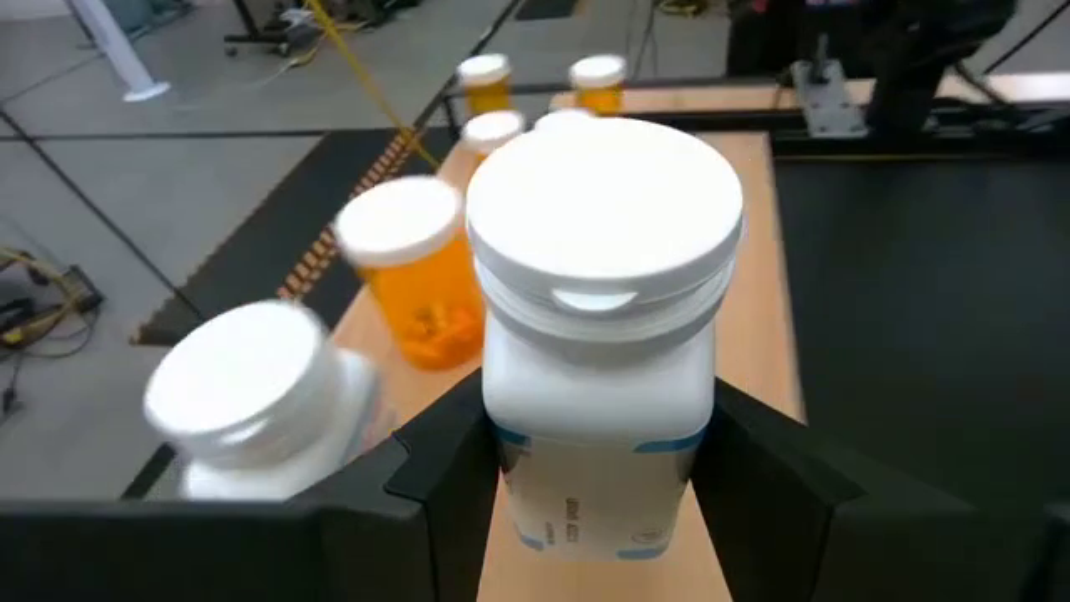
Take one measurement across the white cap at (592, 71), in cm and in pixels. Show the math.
Actual size ≈ 2.7 cm
Opposite edges: (569, 75), (624, 68)
Apparent size = √((624 − 569)² + (75 − 68)²) = 55 px
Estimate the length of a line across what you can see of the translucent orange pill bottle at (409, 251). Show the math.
Actual size ≈ 7.5 cm
Opposite edges: (387, 182), (448, 366)
Apparent size = √((448 − 387)² + (366 − 182)²) = 194 px
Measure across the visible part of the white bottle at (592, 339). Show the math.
Actual size ≈ 3.4 cm
Opposite edges: (487, 339), (713, 339)
Apparent size = 713 − 487 = 226 px
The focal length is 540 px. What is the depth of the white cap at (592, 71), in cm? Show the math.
Depth = focal length × actual size / apparent size = 540 × 2.7 / 55 = 26.5 cm
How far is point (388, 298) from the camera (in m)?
0.195
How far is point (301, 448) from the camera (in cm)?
12.4
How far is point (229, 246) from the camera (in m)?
2.127
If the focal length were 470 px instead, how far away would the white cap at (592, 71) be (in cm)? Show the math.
Depth = focal length × actual size / apparent size = 470 × 2.7 / 55 = 23.1 cm
